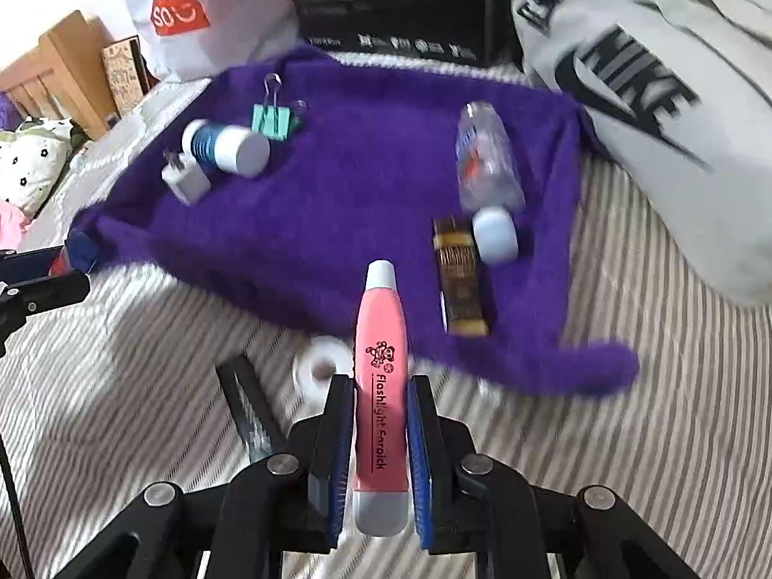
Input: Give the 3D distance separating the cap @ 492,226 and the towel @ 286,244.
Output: roughly 5.0 in
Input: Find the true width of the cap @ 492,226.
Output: roughly 0.9 in
